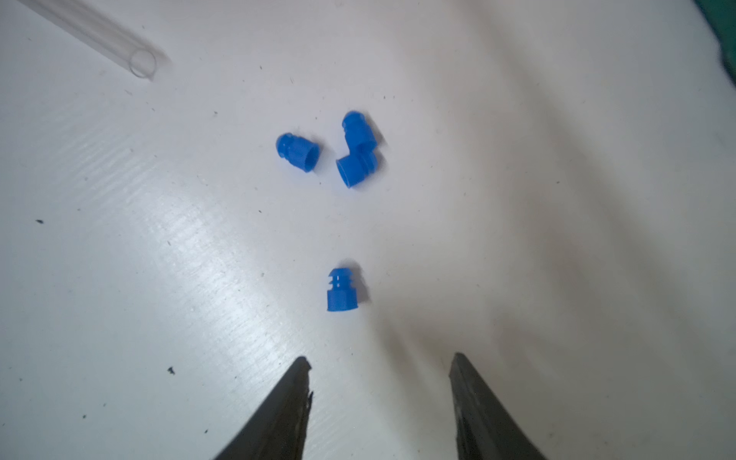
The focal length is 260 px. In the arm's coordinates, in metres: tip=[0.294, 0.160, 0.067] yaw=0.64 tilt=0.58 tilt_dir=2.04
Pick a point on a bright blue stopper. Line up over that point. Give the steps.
Bright blue stopper: at (341, 296)
Where the gripper would land: (364, 327)
Gap right in the image ~ -0.014 m
Gap up in the image ~ 0.018 m
Image right, in the arm's axes = (cos(yaw), sin(yaw)) = (cos(0.64), sin(0.64)) = (0.802, 0.597)
Image up, in the arm's axes = (-sin(yaw), cos(yaw)) = (-0.597, 0.802)
Move = gap right * image right + gap up * image up = -0.014 * (0.802, 0.597) + 0.018 * (-0.597, 0.802) = (-0.022, 0.006) m
Goal = tip + move = (0.294, 0.160) + (-0.022, 0.006) = (0.272, 0.166) m
Distance to move = sqrt((-0.022)**2 + 0.006**2) = 0.023 m
Already lined up (within 0.02 m)? 0.023 >= 0.02, so no
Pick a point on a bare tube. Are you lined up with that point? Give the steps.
Bare tube: at (128, 51)
Where the gripper would land: (364, 327)
Gap right in the image ~ -0.144 m
Gap up in the image ~ 0.152 m
Image right, in the arm's axes = (cos(yaw), sin(yaw)) = (cos(0.64), sin(0.64)) = (0.802, 0.597)
Image up, in the arm's axes = (-sin(yaw), cos(yaw)) = (-0.597, 0.802)
Move = gap right * image right + gap up * image up = -0.144 * (0.802, 0.597) + 0.152 * (-0.597, 0.802) = (-0.206, 0.036) m
Goal = tip + move = (0.294, 0.160) + (-0.206, 0.036) = (0.088, 0.196) m
Distance to move = sqrt((-0.206)**2 + 0.036**2) = 0.209 m
Lined up (within 0.02 m)? 0.209 >= 0.02, so no
